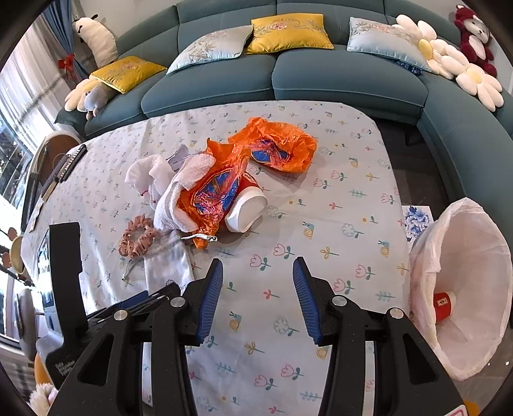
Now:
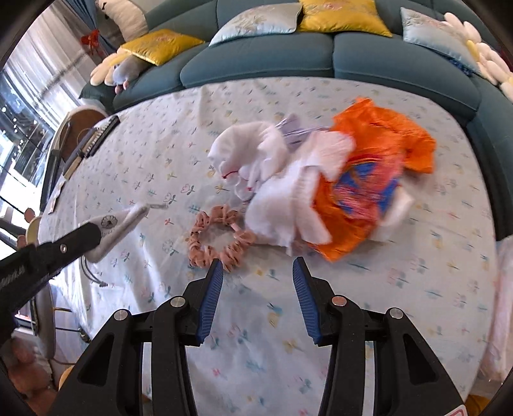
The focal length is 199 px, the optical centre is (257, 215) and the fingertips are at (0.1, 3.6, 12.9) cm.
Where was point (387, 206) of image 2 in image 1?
[230, 202]
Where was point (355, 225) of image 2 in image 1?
[207, 219]
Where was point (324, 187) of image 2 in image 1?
[190, 195]
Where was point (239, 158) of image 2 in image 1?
[146, 181]
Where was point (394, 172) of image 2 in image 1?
[237, 176]
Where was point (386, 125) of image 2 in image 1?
[271, 137]
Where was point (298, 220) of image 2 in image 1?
[173, 219]
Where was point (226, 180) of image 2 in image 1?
[143, 197]
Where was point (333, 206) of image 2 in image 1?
[192, 207]
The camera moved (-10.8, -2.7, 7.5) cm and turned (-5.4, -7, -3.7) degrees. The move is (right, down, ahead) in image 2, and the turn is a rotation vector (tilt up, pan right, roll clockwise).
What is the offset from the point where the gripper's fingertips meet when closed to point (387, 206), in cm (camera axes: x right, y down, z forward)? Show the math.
In image 1: (230, 202)
Lens distortion: too large to triangulate
Estimated depth ~ 13.9 cm
Right of the camera ~ 10.7 cm
Down from the camera ~ -0.7 cm
From the fingertips = (right, down, depth) - fingertips = (10.7, -0.7, 13.9) - (0.1, 3.6, 12.9) = (10.6, -4.3, 1.0) cm
Is that point where the fingertips would close? no
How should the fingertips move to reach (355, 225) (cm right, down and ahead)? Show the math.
In image 1: (207, 219)
Lens distortion: too large to triangulate
Estimated depth ~ 14.8 cm
Right of the camera ~ 7.9 cm
Down from the camera ~ 0.8 cm
From the fingertips = (right, down, depth) - fingertips = (7.9, 0.8, 14.8) - (0.1, 3.6, 12.9) = (7.8, -2.8, 1.9) cm
Is that point where the fingertips would close? no
